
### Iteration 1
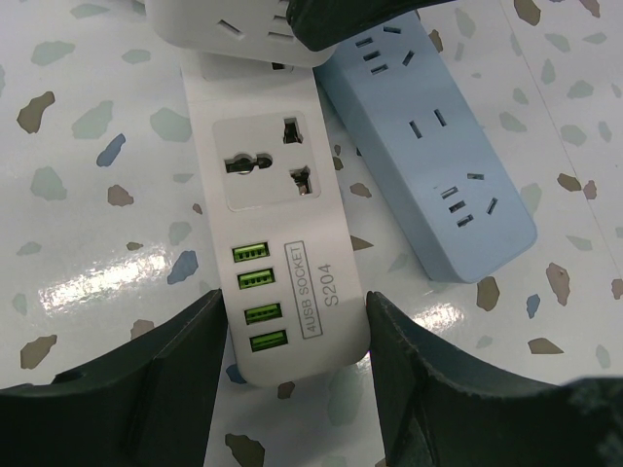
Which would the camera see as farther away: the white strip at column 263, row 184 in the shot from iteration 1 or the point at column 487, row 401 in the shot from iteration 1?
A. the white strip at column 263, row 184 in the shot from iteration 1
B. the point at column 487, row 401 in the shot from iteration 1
A. the white strip at column 263, row 184 in the shot from iteration 1
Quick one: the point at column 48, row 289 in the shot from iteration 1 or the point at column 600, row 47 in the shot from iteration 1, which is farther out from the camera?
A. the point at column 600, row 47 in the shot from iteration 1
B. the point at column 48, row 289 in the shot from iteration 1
A. the point at column 600, row 47 in the shot from iteration 1

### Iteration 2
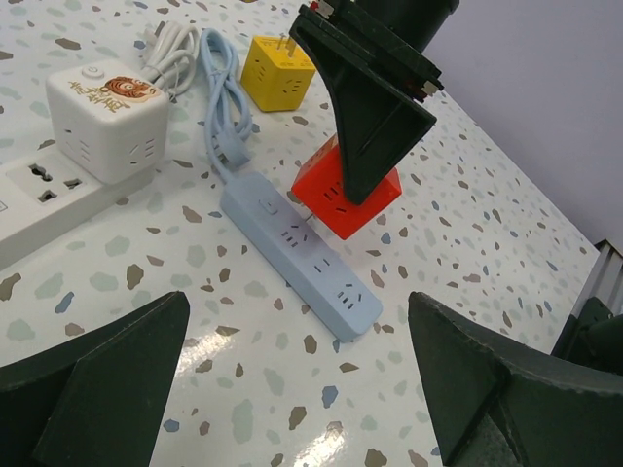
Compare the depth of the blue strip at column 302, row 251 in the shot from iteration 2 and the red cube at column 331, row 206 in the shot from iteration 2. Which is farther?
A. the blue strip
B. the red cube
A. the blue strip
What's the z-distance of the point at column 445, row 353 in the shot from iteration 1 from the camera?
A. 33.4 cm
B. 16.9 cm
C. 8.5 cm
C. 8.5 cm
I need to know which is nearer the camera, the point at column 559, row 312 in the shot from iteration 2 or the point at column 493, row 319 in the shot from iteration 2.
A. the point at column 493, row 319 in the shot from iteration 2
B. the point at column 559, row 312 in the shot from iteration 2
A. the point at column 493, row 319 in the shot from iteration 2
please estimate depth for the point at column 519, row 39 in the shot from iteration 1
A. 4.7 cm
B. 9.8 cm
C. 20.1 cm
C. 20.1 cm
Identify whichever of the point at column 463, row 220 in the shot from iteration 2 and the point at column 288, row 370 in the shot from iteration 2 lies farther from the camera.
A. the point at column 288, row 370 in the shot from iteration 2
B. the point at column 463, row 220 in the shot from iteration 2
B. the point at column 463, row 220 in the shot from iteration 2
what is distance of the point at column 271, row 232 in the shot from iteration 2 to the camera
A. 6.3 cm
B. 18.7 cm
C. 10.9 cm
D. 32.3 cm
D. 32.3 cm
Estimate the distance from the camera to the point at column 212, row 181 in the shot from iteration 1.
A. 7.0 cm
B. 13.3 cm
B. 13.3 cm
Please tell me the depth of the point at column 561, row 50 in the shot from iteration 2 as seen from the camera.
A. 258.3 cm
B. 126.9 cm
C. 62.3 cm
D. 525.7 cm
C. 62.3 cm
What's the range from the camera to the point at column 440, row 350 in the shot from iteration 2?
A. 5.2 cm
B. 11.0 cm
B. 11.0 cm
